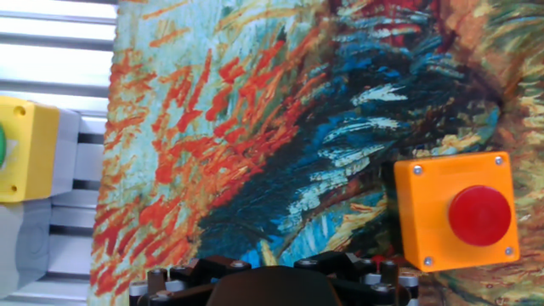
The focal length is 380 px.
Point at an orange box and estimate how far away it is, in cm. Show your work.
Location: (454, 188)
Edges: (450, 155), (464, 267)
Size in the image = √((464 - 450)² + (267 - 155)²) = 113 px
True size ≈ 7.8 cm
Depth = focal length · true size / size in the image = 380 · 7.8 / 113 = 26.2 cm
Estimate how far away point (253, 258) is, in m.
0.330
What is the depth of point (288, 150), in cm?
33.1
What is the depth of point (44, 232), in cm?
32.2
